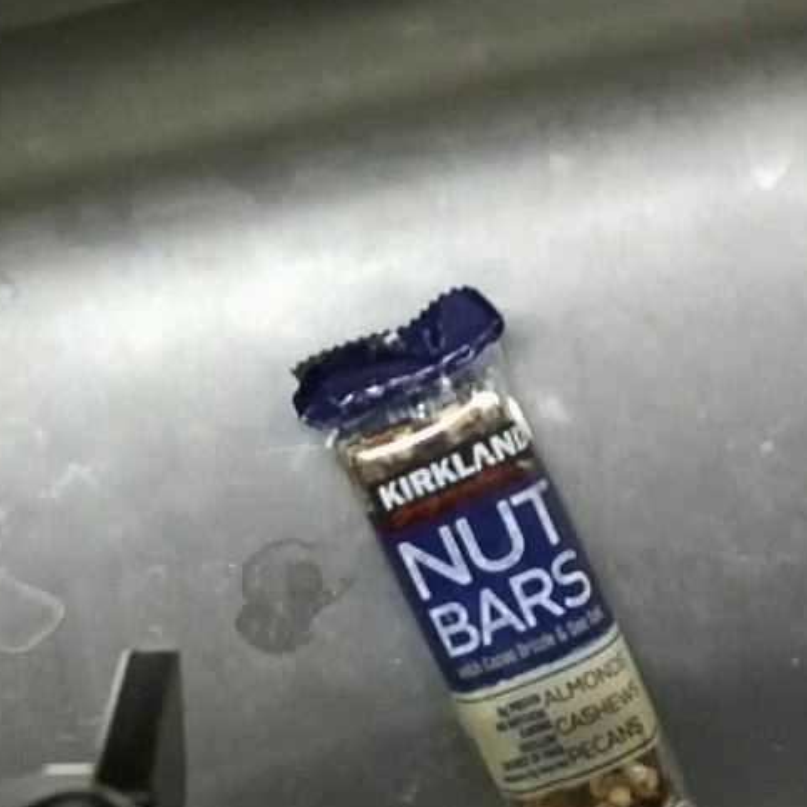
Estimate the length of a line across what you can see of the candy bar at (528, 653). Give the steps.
Real size ≈ 3.5 cm
Endpoints: (447, 691), (613, 615)
Apparent size = √((613 − 447)² + (691 − 615)²) = 183 px
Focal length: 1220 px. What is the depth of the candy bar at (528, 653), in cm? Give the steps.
Depth = focal length × real size / apparent size = 1220 × 3.5 / 183 = 23.3 cm
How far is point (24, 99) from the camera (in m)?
0.232
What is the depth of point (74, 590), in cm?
25.6
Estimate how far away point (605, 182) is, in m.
0.238
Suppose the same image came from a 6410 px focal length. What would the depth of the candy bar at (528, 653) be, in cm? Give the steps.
Depth = focal length × real size / apparent size = 6410 × 3.5 / 183 = 122.6 cm
